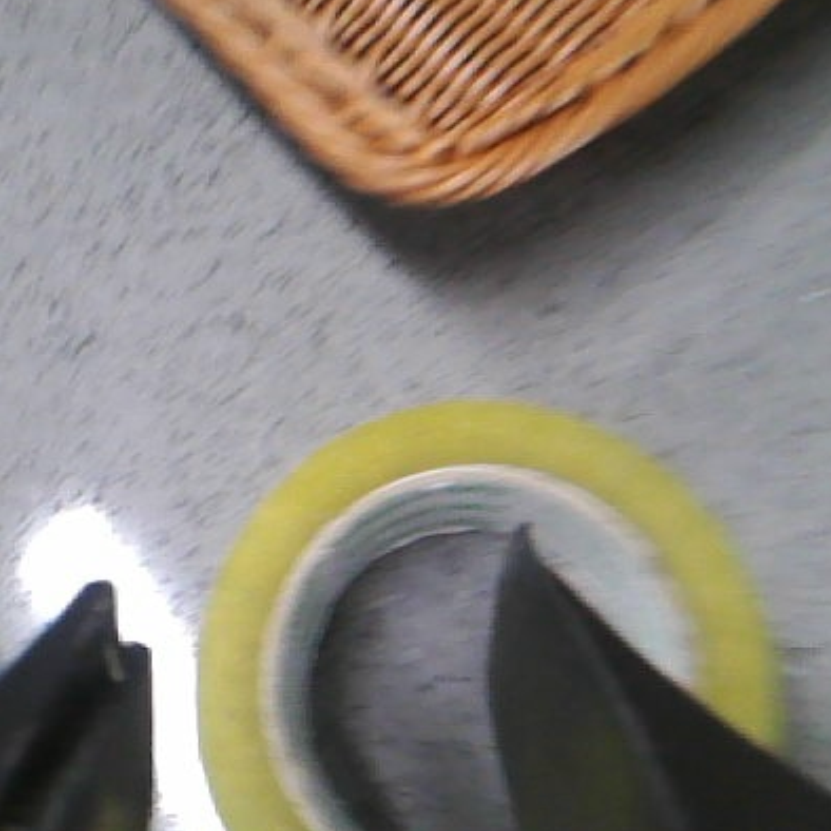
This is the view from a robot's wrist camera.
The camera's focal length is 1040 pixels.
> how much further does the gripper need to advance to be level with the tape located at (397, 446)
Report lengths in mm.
That'd be 102 mm.
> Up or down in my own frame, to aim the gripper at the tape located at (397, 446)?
For pointing at the tape located at (397, 446), the required vertical shift in the tool frame is down.
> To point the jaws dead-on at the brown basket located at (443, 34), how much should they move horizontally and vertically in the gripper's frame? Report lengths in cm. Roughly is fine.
It's 4 cm to the right and 5 cm up in the gripper's frame.
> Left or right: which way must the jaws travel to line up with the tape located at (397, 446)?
It's right for the tape located at (397, 446).
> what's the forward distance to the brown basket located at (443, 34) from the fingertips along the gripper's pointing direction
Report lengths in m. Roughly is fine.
About 0.22 m.
